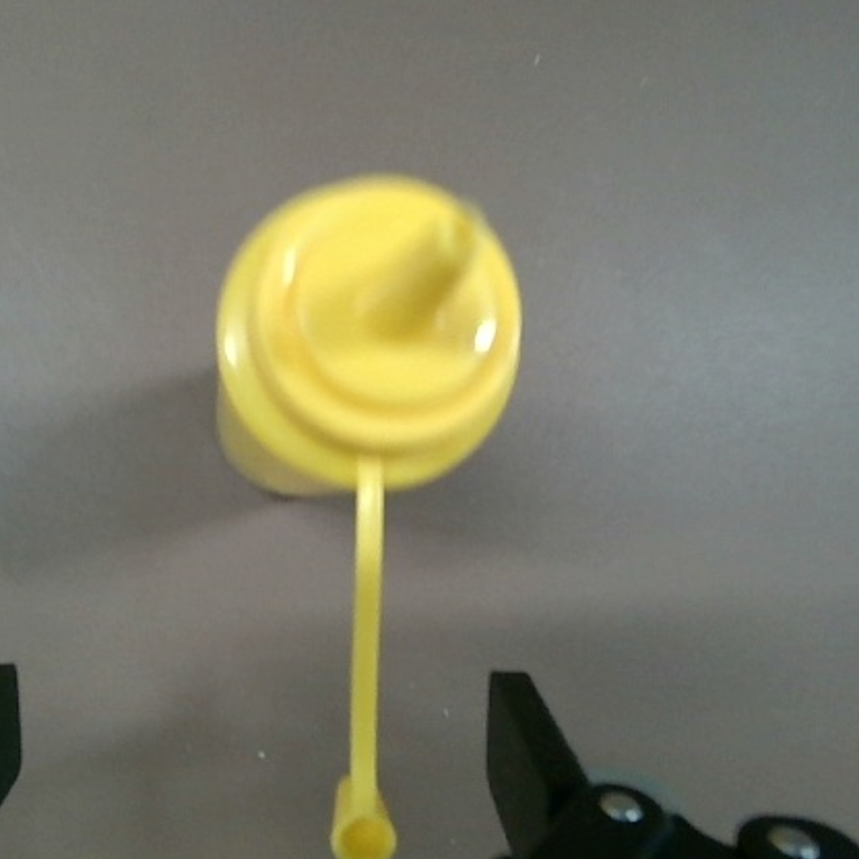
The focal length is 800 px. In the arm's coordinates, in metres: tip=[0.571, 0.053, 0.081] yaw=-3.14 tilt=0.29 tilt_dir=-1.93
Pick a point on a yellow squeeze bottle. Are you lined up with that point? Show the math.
Yellow squeeze bottle: at (370, 300)
Going straight down, the gripper lands at: (248, 631)
Offset right in the picture ≈ 0.013 m
Offset up in the picture ≈ 0.065 m
Picture right, in the arm's axes = (cos(yaw), sin(yaw)) = (cos(-3.14), sin(-3.14)) = (-1.000, -0.002)
Picture up, in the arm's axes = (-sin(yaw), cos(yaw)) = (0.002, -1.000)
Move = offset right · picture right + offset up · picture up = 0.013 · (-1.000, -0.002) + 0.065 · (0.002, -1.000) = (-0.013, -0.065) m
Target = tip + move = (0.571, 0.053) + (-0.013, -0.065) = (0.558, -0.012) m
Distance to move = √((-0.013)² + (-0.065)²) = 0.066 m
Lined up (within 0.02 m)? 0.066 ≥ 0.02, so no
